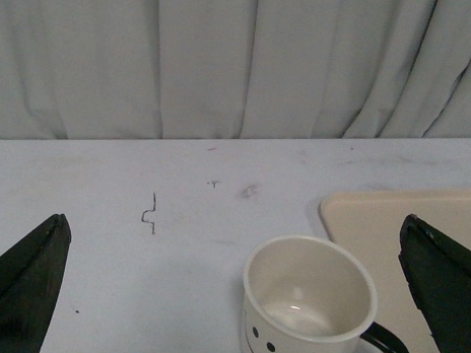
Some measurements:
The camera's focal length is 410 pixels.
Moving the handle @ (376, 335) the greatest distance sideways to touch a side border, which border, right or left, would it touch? left
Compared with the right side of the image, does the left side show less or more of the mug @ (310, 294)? less
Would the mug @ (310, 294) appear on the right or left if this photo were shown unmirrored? right
